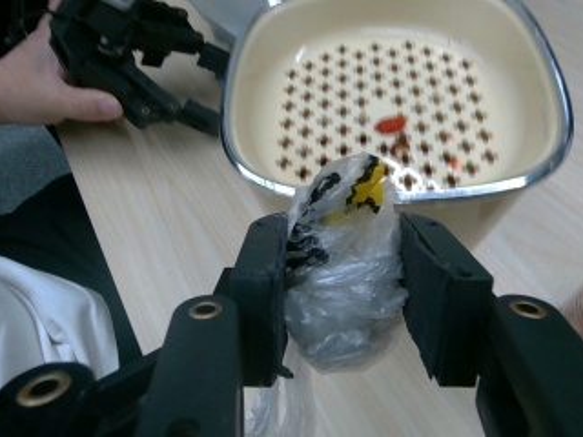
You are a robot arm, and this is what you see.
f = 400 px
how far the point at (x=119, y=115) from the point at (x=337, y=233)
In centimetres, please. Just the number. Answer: 24.9
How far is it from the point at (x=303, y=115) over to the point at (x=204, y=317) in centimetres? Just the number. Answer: 15.4
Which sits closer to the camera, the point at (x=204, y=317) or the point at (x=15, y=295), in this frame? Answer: point at (x=204, y=317)
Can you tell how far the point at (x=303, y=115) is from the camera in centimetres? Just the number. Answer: 20.3
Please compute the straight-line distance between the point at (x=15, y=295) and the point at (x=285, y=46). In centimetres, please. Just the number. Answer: 26.8
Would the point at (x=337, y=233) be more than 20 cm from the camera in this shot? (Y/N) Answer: N
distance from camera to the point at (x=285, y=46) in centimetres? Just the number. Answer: 21.1
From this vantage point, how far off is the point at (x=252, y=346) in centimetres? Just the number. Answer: 7.7
